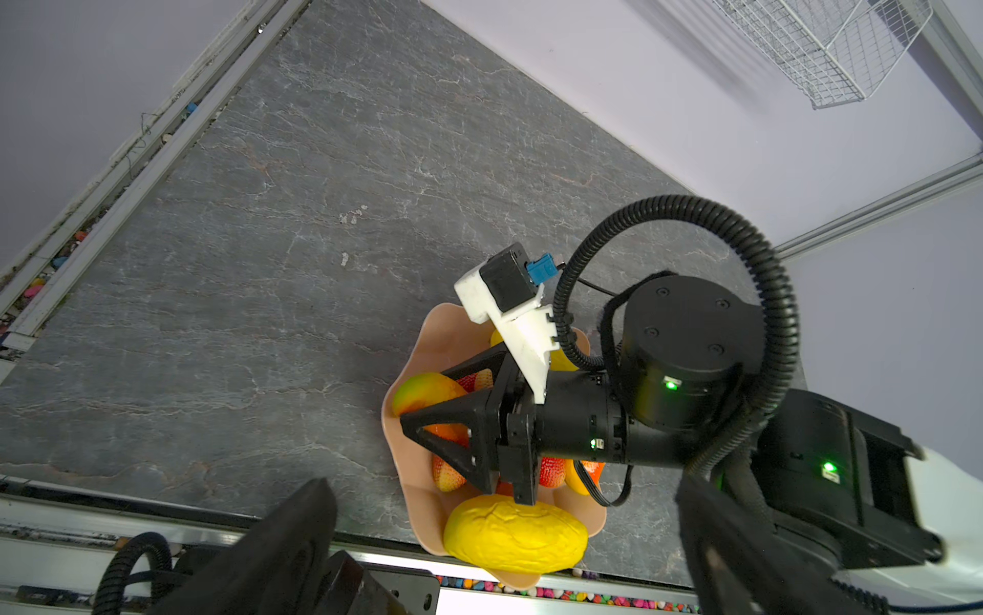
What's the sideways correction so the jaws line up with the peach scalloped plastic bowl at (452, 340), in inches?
Left by 1.7 in
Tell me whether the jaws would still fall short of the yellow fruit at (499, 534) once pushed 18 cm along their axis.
No
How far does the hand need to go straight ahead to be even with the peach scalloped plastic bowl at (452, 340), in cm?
About 25.0 cm
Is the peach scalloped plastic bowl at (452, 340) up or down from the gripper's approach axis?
Down
